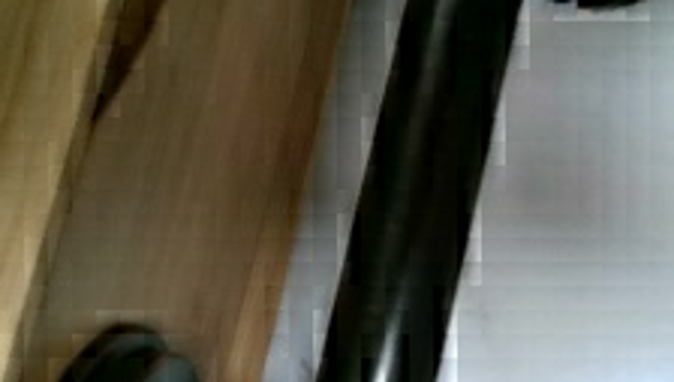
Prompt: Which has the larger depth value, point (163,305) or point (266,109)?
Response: point (266,109)

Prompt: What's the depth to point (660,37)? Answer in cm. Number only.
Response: 25.0

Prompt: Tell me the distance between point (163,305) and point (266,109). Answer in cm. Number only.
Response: 5.8

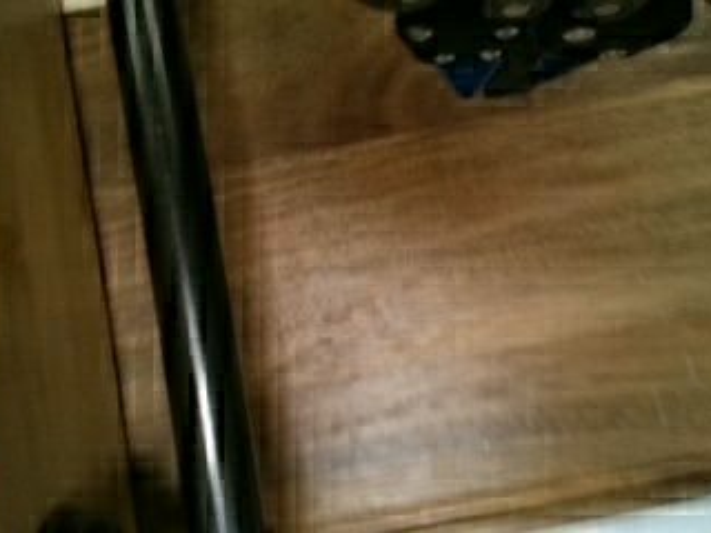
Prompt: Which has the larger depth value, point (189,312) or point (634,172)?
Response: point (634,172)

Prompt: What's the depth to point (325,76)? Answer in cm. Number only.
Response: 27.0

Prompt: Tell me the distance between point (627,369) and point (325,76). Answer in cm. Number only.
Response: 15.9

